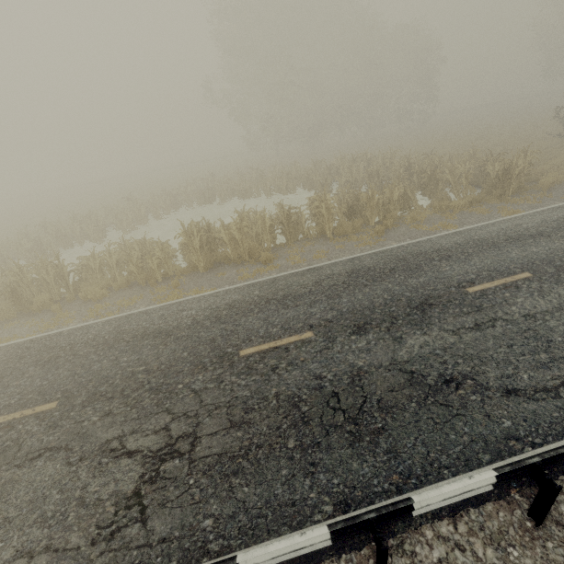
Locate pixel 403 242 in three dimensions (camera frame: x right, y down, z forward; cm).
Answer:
(453, -147, 1113)

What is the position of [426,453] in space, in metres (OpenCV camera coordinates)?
(2.13, 2.54, 4.37)

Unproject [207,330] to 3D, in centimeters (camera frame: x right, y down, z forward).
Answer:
(-200, 131, 781)

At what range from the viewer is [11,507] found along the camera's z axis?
4553 mm

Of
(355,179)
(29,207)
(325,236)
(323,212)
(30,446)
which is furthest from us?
(29,207)

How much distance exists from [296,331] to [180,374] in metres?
2.82

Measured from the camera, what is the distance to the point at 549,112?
33193mm

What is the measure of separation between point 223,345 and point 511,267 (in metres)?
7.93

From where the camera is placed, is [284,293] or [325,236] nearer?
[284,293]

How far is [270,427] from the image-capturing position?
507cm

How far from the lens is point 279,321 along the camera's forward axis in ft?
25.1

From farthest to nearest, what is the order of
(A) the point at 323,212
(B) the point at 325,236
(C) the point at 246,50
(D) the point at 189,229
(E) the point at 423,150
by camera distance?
(C) the point at 246,50 > (E) the point at 423,150 > (B) the point at 325,236 > (A) the point at 323,212 > (D) the point at 189,229

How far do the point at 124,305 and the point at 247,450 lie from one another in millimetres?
7687

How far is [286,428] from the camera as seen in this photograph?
5011mm

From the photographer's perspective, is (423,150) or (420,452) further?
(423,150)

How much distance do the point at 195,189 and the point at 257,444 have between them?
26.3 meters

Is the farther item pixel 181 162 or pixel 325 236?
pixel 181 162

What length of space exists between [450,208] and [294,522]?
45.2 feet

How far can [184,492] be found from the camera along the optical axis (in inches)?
172

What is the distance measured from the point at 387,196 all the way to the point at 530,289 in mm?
8632

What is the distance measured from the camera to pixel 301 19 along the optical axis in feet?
99.9
